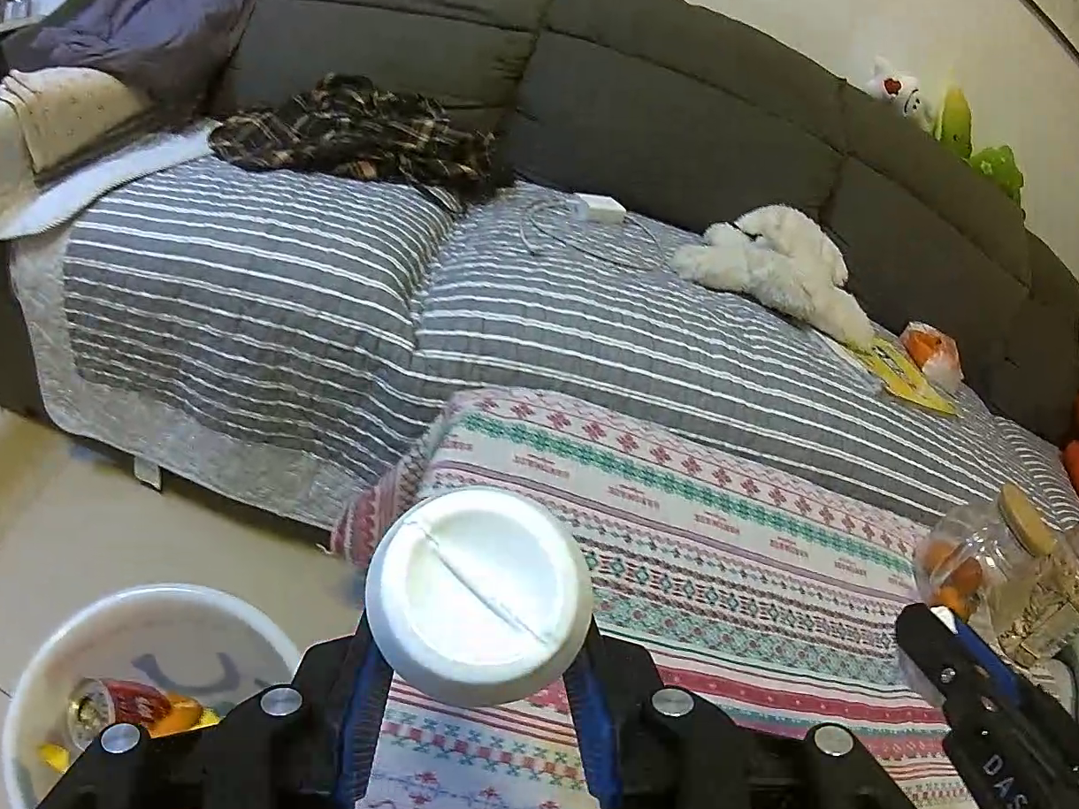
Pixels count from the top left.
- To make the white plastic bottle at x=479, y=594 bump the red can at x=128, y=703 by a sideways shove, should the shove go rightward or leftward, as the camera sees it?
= leftward
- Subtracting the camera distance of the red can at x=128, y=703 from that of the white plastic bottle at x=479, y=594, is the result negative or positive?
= negative
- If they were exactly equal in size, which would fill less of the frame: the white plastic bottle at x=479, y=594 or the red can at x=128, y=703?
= the red can
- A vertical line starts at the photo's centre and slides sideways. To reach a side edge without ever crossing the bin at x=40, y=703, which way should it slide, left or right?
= right
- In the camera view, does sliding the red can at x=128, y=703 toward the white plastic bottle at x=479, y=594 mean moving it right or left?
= right
